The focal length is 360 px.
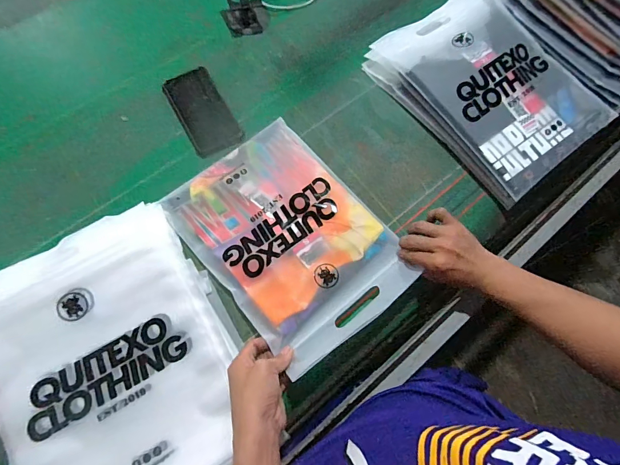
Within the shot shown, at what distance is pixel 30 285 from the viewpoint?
49.7 cm

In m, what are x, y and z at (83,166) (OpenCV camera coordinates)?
(-0.358, -0.108, 0.610)

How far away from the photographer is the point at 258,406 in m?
0.41

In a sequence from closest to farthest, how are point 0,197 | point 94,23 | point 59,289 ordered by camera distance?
1. point 59,289
2. point 0,197
3. point 94,23

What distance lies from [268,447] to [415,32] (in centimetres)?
68.0

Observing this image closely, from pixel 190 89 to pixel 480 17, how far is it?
530 millimetres

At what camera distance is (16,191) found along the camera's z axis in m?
0.59

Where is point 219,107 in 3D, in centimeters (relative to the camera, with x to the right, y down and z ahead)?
(-15.1, -21.6, 62.6)

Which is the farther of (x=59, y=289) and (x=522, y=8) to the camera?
(x=522, y=8)

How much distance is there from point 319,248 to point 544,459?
363 mm

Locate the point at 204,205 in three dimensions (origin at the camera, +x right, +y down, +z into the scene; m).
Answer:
(-0.160, -0.044, 0.574)

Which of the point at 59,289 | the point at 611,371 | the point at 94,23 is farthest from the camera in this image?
the point at 94,23

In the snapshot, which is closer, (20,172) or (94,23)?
(20,172)

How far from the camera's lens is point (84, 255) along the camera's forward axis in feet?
1.68

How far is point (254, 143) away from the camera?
1.973 feet

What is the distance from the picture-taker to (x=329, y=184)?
0.57m

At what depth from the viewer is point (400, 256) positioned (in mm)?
519

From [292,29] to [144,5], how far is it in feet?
0.93

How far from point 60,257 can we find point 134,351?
6.14 inches

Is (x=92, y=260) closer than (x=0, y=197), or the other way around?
(x=92, y=260)

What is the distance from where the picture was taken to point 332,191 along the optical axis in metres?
0.56

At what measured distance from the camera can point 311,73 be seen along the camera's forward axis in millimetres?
654

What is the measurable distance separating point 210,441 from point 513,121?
0.63 meters
